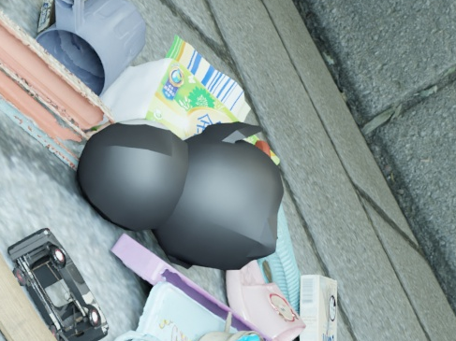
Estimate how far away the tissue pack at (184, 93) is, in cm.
94.1
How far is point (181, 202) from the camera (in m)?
0.727
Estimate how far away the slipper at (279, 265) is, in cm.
110.6
